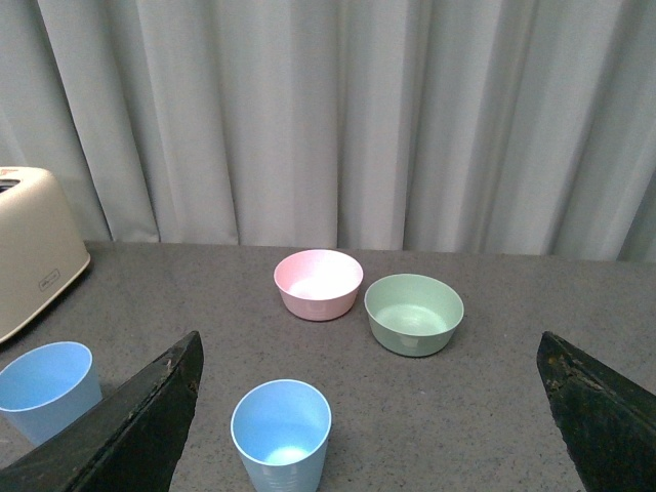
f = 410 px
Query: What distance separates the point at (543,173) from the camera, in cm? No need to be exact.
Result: About 63 centimeters from the camera.
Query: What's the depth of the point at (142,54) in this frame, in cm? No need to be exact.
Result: The point at (142,54) sits about 56 centimeters away.
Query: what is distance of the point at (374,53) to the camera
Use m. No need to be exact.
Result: 0.55 meters.
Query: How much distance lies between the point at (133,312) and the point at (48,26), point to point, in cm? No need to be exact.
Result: About 38 centimeters.
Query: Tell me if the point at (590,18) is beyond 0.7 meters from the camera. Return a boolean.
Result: False
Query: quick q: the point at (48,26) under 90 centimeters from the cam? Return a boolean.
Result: True
